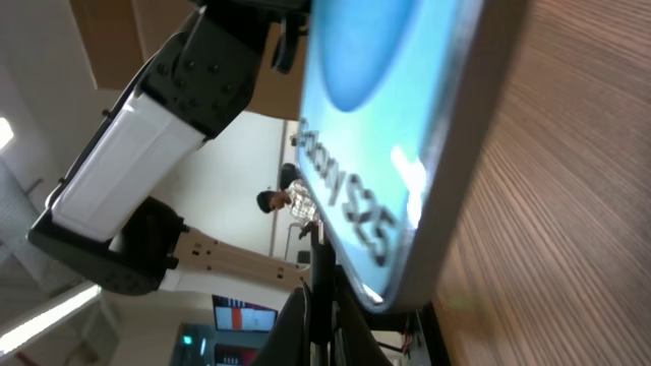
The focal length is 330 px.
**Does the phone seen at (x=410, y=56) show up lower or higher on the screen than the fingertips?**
higher

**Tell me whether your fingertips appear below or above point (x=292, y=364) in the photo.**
above

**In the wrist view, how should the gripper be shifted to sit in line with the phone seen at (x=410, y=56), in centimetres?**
1.2 cm right, then 6.8 cm up

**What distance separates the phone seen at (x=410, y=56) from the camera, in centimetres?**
4.2 cm

